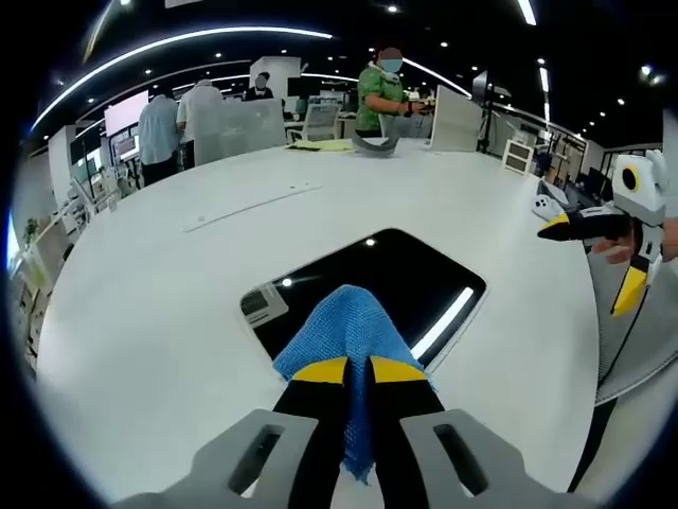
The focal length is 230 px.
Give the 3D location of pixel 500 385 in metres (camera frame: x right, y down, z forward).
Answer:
(0.124, 0.105, 0.137)

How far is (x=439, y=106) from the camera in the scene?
32.56 inches

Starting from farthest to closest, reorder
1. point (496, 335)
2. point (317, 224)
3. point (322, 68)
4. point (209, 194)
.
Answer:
point (322, 68)
point (209, 194)
point (317, 224)
point (496, 335)

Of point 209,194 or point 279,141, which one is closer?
point 209,194

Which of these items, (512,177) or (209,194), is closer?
(209,194)

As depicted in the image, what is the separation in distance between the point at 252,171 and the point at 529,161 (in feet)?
4.612

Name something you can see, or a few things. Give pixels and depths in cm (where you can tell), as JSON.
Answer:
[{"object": "blue cleaning cloth", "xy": [343, 330], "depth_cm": 13.0}, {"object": "big white round table", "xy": [147, 308]}, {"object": "dark rectangular mirror", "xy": [398, 281]}]

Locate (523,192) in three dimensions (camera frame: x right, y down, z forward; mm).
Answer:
(638, -253, 629)

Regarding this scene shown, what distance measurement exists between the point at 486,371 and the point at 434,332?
6.1cm

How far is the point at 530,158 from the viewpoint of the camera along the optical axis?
90.0cm

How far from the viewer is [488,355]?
0.530 ft

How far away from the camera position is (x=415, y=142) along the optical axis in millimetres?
1200

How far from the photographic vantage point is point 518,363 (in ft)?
0.495

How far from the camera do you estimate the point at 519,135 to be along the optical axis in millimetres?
4698

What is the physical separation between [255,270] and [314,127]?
8.661 feet

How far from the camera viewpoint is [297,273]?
230 mm

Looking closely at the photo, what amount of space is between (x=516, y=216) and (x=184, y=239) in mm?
674

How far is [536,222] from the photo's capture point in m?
0.418
